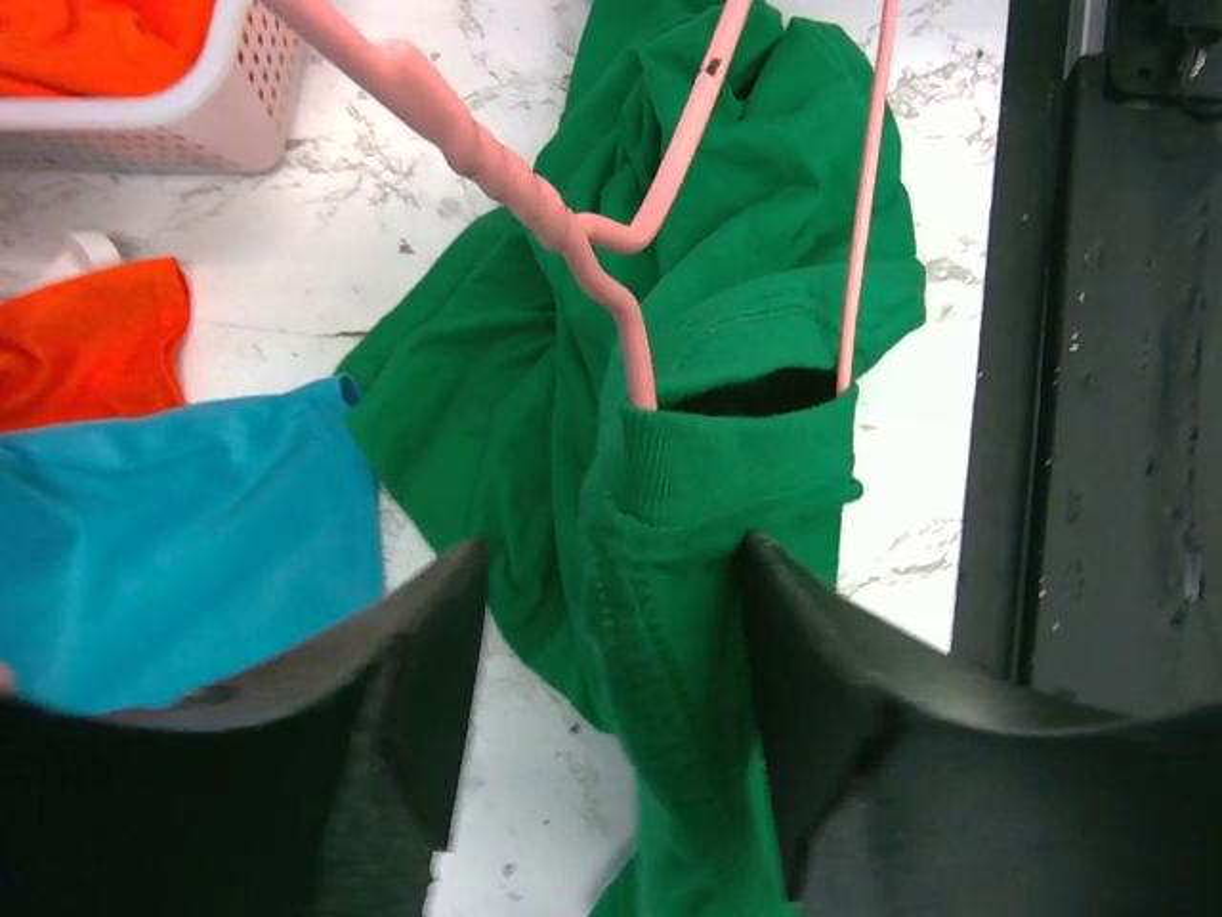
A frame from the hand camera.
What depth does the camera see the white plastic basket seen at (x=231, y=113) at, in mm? The camera is 359 millimeters from the white plastic basket seen at (x=231, y=113).
